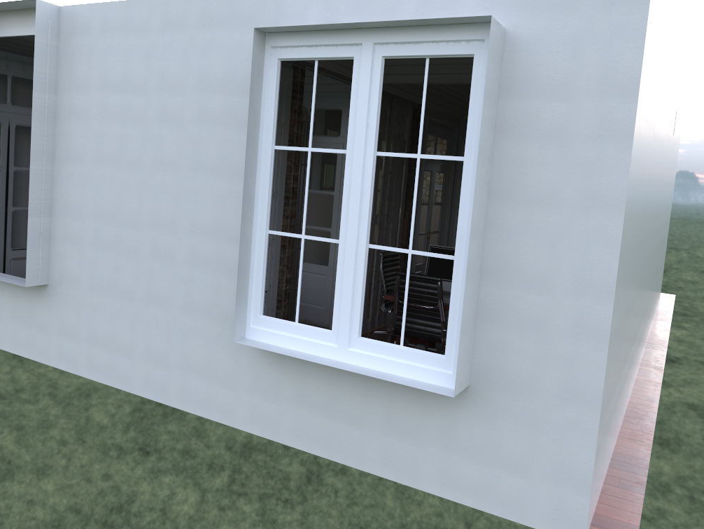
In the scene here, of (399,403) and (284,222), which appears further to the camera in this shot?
(284,222)

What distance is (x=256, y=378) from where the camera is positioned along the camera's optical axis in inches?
169

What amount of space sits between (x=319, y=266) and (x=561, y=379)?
14.3 ft

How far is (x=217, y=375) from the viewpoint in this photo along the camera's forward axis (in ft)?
14.7

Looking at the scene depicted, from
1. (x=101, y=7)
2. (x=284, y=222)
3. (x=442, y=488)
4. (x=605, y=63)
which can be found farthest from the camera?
(x=284, y=222)

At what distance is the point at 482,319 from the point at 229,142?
6.88 feet

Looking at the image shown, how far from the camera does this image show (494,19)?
3.11 meters

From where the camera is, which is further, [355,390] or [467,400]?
[355,390]

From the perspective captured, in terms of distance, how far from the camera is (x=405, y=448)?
150 inches

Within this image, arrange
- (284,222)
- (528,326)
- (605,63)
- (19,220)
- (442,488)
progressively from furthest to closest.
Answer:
(19,220)
(284,222)
(442,488)
(528,326)
(605,63)

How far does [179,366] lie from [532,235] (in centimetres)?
276

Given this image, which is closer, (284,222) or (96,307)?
(96,307)

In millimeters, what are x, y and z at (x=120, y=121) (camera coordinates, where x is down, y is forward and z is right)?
(-1105, 4743, -1797)

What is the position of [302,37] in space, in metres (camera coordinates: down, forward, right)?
(-1.39, 3.75, -0.30)

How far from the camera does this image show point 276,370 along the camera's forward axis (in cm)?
421

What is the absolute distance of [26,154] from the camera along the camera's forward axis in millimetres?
7024

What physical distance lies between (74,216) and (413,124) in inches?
168

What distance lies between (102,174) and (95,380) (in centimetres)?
167

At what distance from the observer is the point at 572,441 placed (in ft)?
10.9

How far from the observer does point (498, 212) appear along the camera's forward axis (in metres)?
3.40

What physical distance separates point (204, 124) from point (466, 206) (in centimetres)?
205

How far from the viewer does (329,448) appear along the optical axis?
4.06 m

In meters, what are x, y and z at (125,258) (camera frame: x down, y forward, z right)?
(-0.04, 4.83, -1.76)
